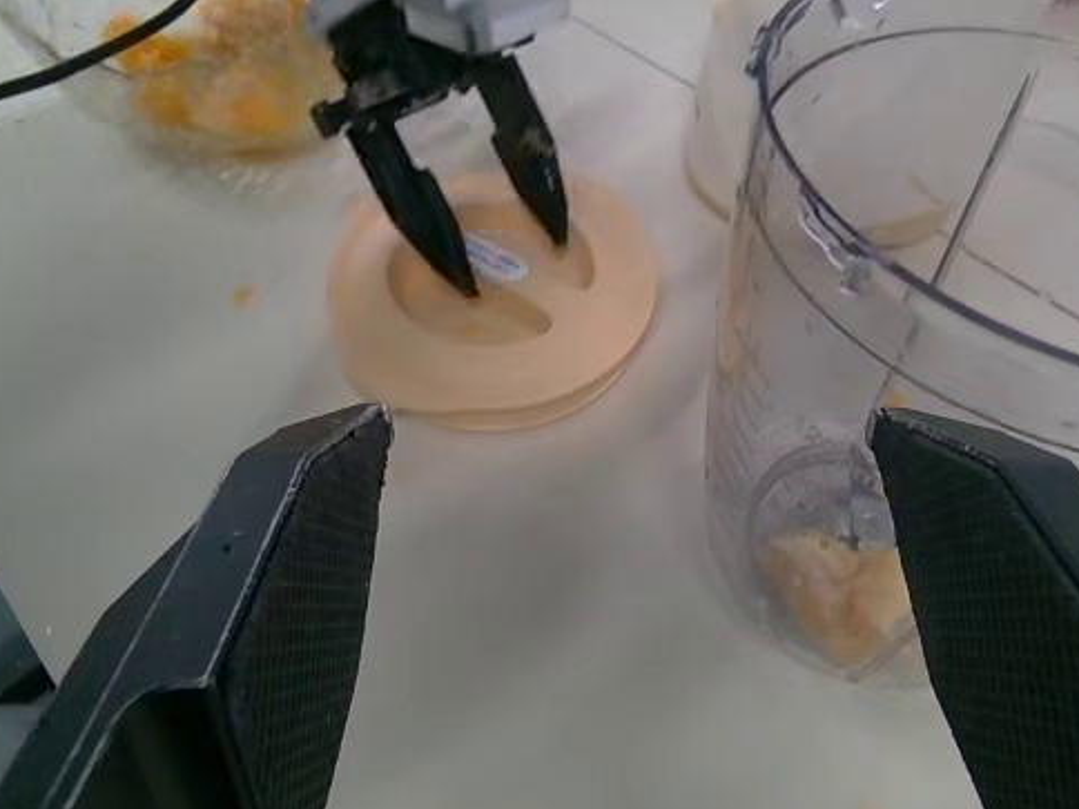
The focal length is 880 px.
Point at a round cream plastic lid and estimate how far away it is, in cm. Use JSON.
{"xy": [520, 355], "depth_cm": 33.2}
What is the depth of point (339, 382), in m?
0.34
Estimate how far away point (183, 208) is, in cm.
39.8
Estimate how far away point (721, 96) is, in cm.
35.6
